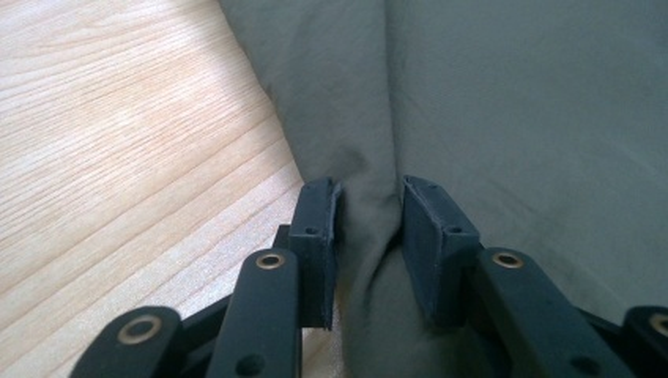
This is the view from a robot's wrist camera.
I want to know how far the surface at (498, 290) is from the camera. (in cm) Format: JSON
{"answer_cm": 6.1}
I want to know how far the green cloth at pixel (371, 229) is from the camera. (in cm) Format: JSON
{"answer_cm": 9.6}
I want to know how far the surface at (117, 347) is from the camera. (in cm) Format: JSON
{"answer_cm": 5.3}
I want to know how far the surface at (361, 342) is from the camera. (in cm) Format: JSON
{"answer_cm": 8.1}
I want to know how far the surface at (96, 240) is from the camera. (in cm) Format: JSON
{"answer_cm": 11.2}
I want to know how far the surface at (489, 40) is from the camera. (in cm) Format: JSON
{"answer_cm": 16.2}
